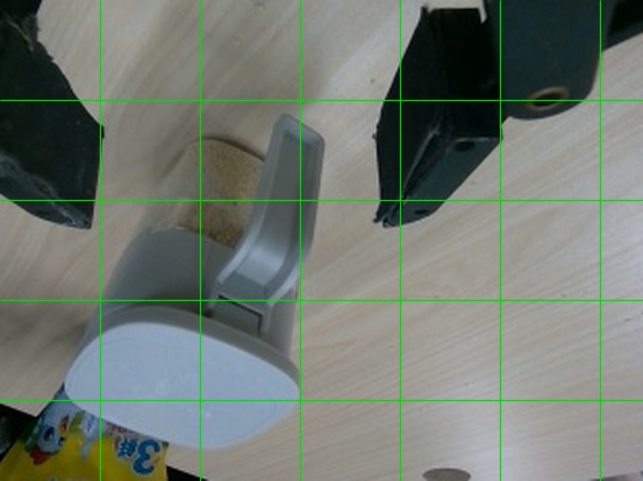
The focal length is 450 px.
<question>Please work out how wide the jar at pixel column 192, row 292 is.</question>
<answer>About 0.068 m across.</answer>
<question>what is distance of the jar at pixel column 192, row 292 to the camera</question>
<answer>Its depth is about 0.148 m.</answer>
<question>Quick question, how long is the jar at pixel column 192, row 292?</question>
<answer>Roughly 0.141 m at its longest.</answer>
